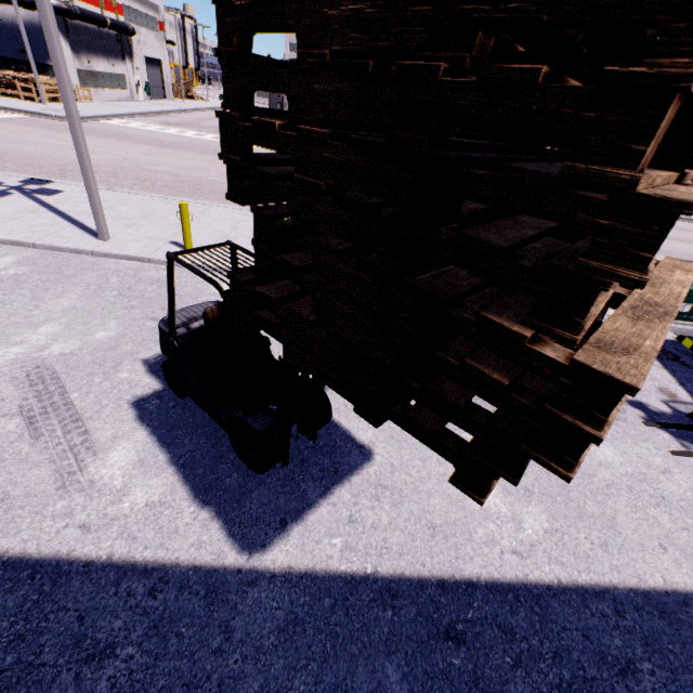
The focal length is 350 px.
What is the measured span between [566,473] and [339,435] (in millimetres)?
4028

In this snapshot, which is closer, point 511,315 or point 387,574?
point 511,315

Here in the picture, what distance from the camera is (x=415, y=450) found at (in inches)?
196

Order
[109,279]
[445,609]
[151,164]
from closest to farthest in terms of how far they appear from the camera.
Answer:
[445,609] < [109,279] < [151,164]

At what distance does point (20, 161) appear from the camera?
1431 centimetres

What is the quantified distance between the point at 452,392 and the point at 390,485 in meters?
3.38

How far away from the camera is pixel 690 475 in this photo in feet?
17.6

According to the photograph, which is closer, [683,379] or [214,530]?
[214,530]

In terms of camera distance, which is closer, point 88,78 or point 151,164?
point 151,164

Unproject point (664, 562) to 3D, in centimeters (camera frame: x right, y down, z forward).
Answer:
(381, 259, 415)

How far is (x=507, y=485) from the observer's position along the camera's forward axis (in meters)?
4.72

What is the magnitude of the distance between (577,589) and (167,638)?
4.12 meters

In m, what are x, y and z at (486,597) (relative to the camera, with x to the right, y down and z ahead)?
(1.44, 2.58, 3.57)

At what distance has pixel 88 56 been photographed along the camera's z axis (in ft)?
110

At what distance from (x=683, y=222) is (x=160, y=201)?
37.3m

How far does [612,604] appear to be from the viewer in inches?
145

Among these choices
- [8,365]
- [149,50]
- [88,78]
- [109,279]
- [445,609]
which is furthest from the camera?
[149,50]

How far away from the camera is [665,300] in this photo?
1527mm

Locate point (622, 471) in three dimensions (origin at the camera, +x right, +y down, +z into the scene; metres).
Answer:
(4.16, 1.89, 5.23)

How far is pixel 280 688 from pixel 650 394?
26.5 ft

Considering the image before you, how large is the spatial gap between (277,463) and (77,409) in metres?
2.85

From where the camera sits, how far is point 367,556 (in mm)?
3725

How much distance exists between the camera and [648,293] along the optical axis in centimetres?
157
